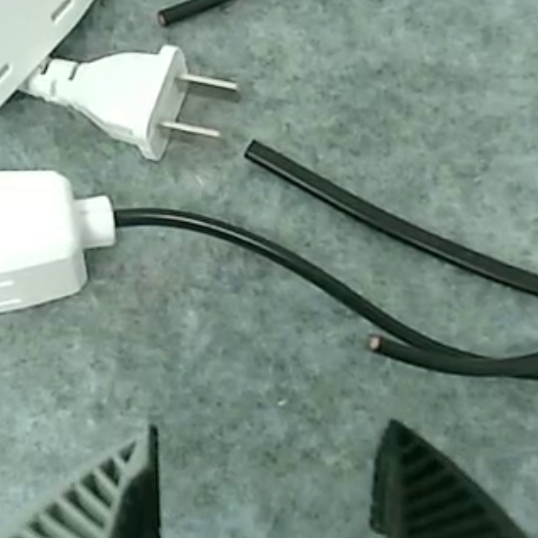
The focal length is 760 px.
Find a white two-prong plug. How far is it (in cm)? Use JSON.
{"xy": [131, 92], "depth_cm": 17.4}
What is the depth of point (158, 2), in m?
0.196
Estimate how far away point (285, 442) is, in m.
0.166
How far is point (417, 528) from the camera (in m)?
0.098
